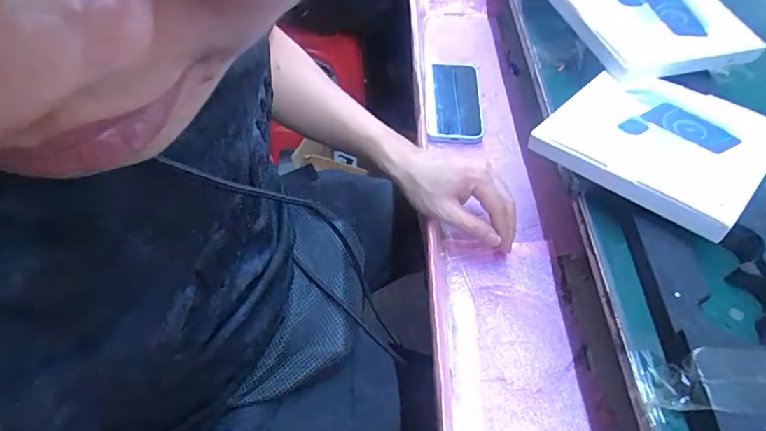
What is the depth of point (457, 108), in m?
0.659
